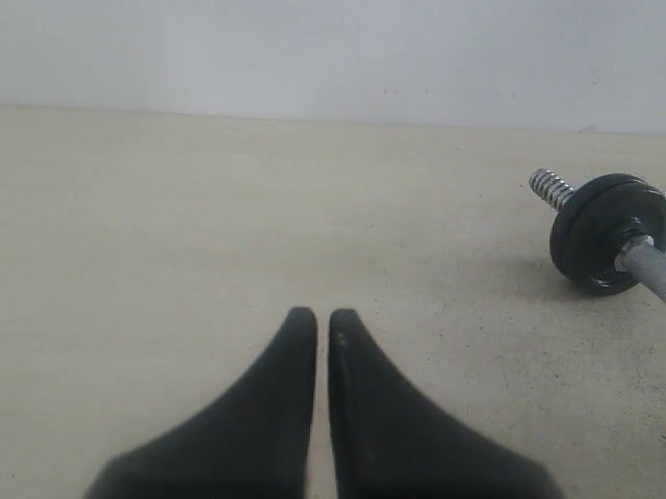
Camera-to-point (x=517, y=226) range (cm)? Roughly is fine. I'd estimate 49 centimeters.
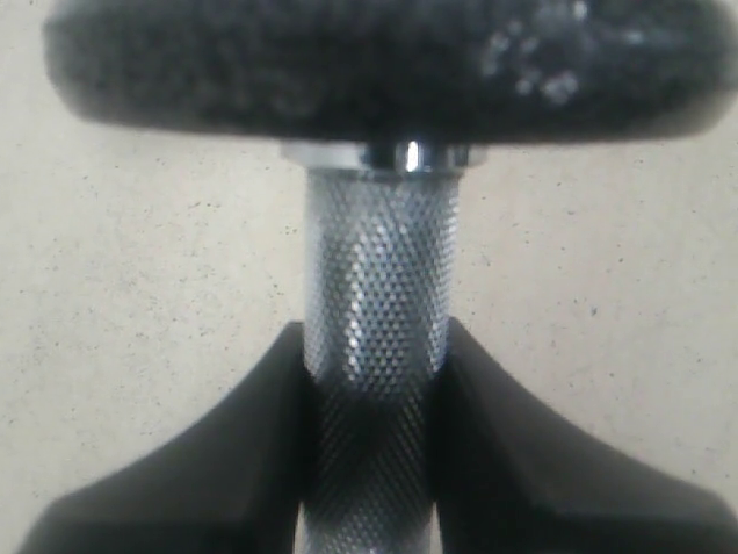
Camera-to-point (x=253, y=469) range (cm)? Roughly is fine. I'd estimate 7 centimeters.
